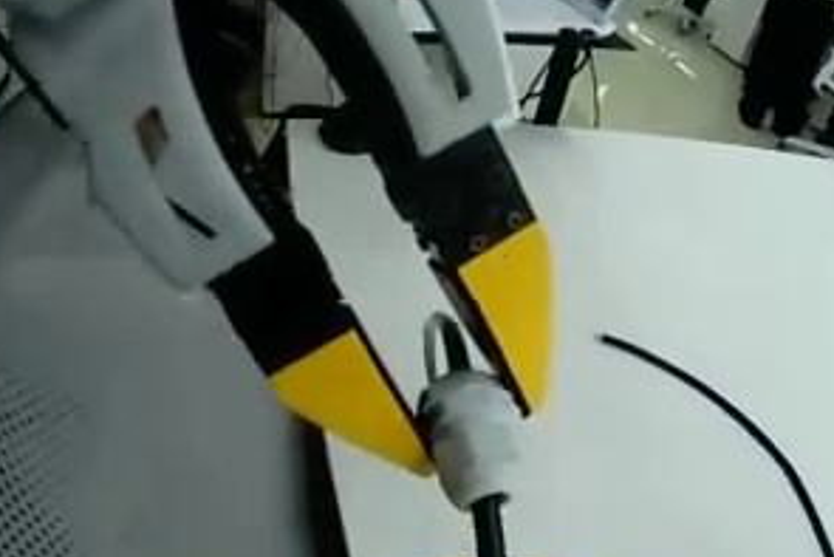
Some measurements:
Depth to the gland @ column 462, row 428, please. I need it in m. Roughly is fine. About 0.12 metres.
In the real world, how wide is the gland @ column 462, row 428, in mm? About 20 millimetres.
